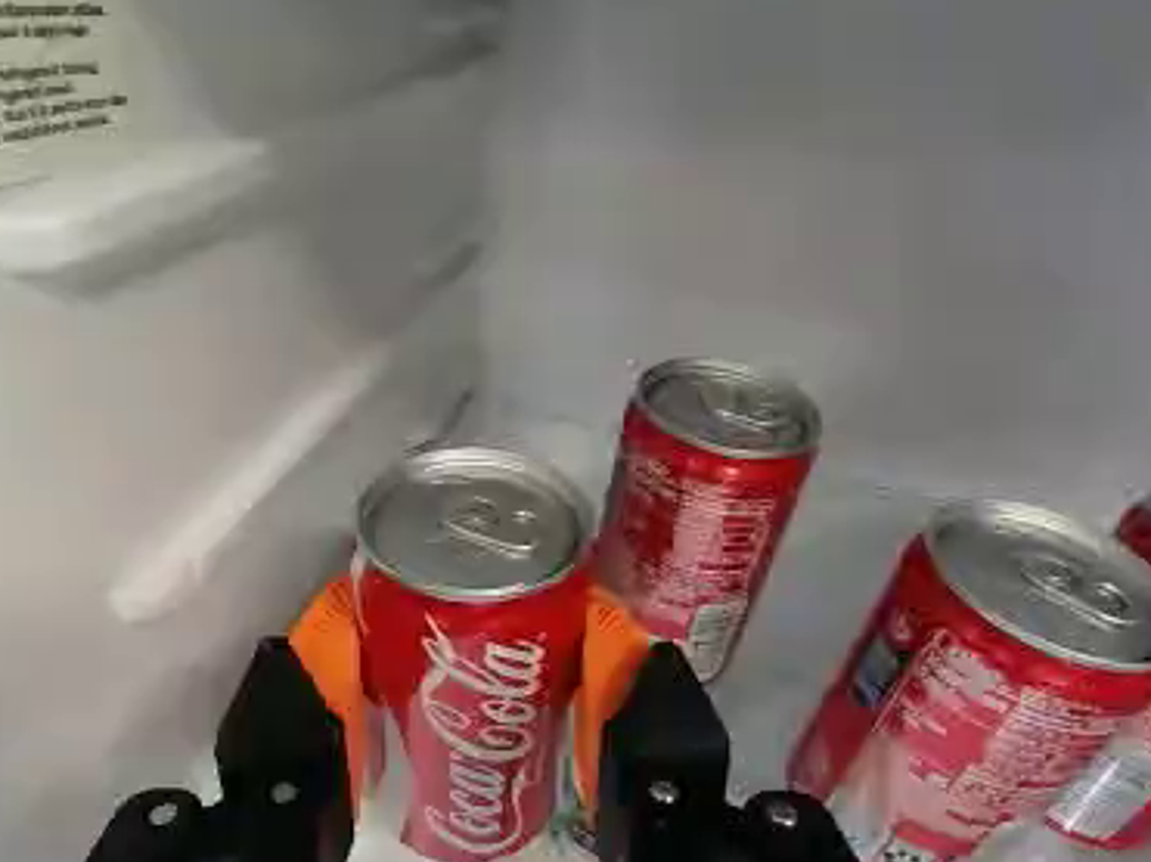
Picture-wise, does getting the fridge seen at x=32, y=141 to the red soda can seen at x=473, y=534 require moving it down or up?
Down.
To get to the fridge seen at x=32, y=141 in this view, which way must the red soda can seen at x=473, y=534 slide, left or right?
Left.
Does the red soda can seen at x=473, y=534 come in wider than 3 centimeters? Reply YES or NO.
YES.
